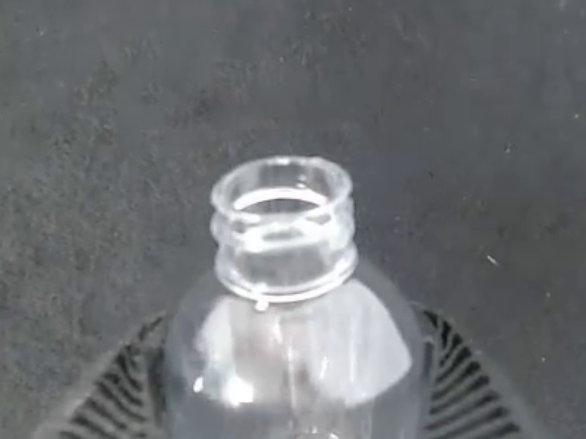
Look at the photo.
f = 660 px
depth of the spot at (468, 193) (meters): 0.207
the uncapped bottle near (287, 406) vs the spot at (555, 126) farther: spot at (555, 126)
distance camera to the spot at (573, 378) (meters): 0.205
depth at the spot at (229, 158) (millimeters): 210
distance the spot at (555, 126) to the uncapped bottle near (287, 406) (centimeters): 13.9
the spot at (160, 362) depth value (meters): 0.119
